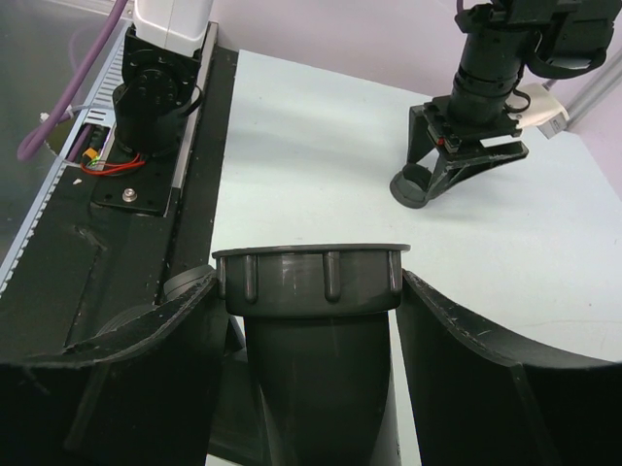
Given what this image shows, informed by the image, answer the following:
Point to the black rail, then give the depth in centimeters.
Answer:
(117, 252), 35.8 centimeters

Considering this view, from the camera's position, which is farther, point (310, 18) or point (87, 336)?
point (310, 18)

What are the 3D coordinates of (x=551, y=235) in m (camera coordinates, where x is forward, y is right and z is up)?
(0.566, 0.354, 0.000)

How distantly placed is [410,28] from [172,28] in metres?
0.467

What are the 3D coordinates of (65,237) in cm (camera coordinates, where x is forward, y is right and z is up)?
(35.1, -23.3, -0.2)

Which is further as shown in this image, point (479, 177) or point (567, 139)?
point (567, 139)

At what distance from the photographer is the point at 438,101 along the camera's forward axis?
444 millimetres

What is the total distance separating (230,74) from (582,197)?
62.3 cm

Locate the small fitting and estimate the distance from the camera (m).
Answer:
[412,188], 0.498 m

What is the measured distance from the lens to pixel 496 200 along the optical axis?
0.577 metres

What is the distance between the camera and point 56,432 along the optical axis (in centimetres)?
5.3

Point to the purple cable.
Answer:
(92, 58)

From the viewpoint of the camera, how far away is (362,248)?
0.115m

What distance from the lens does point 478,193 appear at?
1.883 feet

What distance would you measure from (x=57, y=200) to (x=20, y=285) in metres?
0.094

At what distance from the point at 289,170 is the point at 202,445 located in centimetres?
40.8

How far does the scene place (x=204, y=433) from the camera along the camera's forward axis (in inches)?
4.35

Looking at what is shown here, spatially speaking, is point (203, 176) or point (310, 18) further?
point (310, 18)

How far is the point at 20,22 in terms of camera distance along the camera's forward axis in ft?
1.648

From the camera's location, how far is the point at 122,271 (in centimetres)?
34.9
